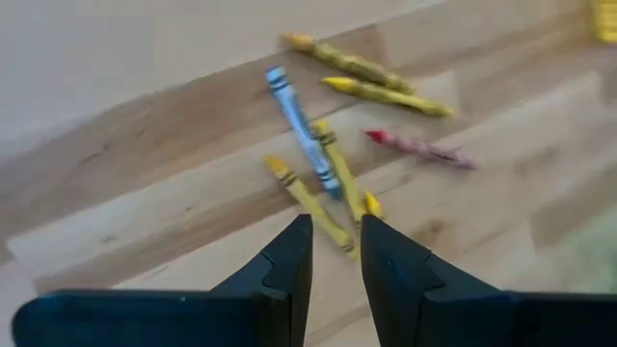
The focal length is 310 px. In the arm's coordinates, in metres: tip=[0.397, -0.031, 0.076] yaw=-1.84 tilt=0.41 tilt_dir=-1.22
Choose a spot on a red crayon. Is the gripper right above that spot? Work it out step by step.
Red crayon: at (412, 146)
Where the gripper would land: (280, 192)
Error right in the image ≈ 0.089 m
Error up in the image ≈ 0.028 m
Image right, in the arm's axes = (cos(yaw), sin(yaw)) = (cos(-1.84), sin(-1.84)) = (-0.266, -0.964)
Image up, in the arm's axes = (-sin(yaw), cos(yaw)) = (0.964, -0.266)
Move = error right × image right + error up × image up = 0.089 × (-0.266, -0.964) + 0.028 × (0.964, -0.266) = (0.003, -0.093) m
New position = tip + move = (0.397, -0.031) + (0.003, -0.093) = (0.400, -0.124) m
Distance to move = √(0.003² + (-0.093)²) = 0.093 m
Lined up (within 0.02 m)? 0.093 ≥ 0.02, so no
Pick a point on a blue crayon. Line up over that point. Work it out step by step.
Blue crayon: at (283, 92)
Where the gripper would land: (280, 192)
Error right in the image ≈ 0.001 m
Error up in the image ≈ 0.059 m
Image right, in the arm's axes = (cos(yaw), sin(yaw)) = (cos(-1.84), sin(-1.84)) = (-0.266, -0.964)
Image up, in the arm's axes = (-sin(yaw), cos(yaw)) = (0.964, -0.266)
Move = error right × image right + error up × image up = 0.001 × (-0.266, -0.964) + 0.059 × (0.964, -0.266) = (0.057, -0.017) m
New position = tip + move = (0.397, -0.031) + (0.057, -0.017) = (0.454, -0.048) m
Distance to move = √(0.057² + (-0.017)²) = 0.059 m
Lined up before the move (within 0.02 m)? 0.059 ≥ 0.02, so no
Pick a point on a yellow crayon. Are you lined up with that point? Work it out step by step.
Yellow crayon: at (367, 91)
Where the gripper would land: (280, 192)
Error right in the image ≈ 0.054 m
Error up in the image ≈ 0.061 m
Image right, in the arm's axes = (cos(yaw), sin(yaw)) = (cos(-1.84), sin(-1.84)) = (-0.266, -0.964)
Image up, in the arm's axes = (-sin(yaw), cos(yaw)) = (0.964, -0.266)
Move = error right × image right + error up × image up = 0.054 × (-0.266, -0.964) + 0.061 × (0.964, -0.266) = (0.044, -0.068) m
New position = tip + move = (0.397, -0.031) + (0.044, -0.068) = (0.441, -0.099) m
Distance to move = √(0.044² + (-0.068)²) = 0.081 m
Lined up (within 0.02 m)? 0.081 ≥ 0.02, so no
